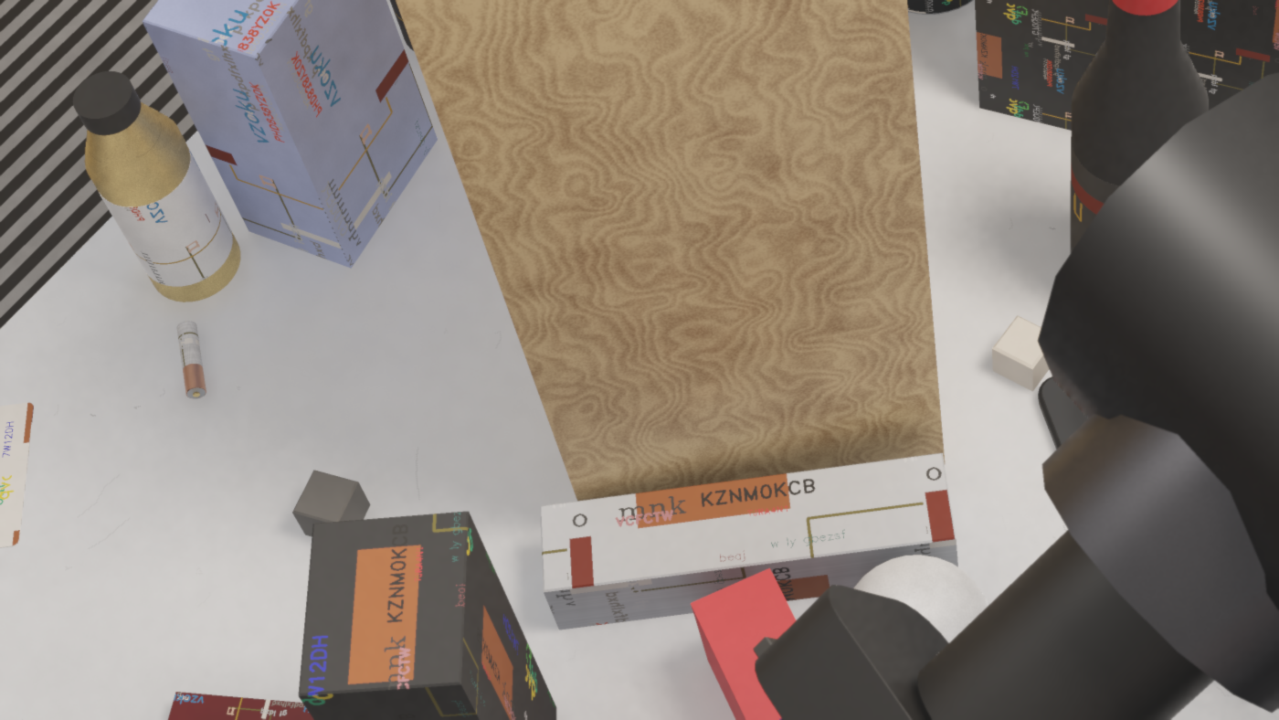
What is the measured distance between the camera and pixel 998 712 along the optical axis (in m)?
0.56

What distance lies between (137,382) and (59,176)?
3.833 feet

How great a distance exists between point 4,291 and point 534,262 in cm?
143.6

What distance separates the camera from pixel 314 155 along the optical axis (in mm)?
1126

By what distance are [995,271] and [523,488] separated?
0.858 feet

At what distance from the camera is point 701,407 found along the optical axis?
100.4cm

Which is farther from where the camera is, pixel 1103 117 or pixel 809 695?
pixel 1103 117

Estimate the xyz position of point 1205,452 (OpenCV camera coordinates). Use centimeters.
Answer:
(13.1, 2.1, 52.0)

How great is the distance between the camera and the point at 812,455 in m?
1.05

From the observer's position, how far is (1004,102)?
1.17 meters

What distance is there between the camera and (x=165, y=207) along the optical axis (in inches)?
44.69

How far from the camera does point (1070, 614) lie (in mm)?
551

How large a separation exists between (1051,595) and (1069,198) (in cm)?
62.0

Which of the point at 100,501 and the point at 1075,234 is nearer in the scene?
the point at 1075,234

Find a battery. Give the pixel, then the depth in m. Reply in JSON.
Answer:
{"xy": [191, 359], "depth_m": 1.166}

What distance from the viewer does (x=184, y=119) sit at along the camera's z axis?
7.535ft

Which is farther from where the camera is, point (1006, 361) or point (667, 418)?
point (1006, 361)

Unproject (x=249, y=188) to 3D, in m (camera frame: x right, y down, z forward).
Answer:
(-0.204, -0.090, 1.173)
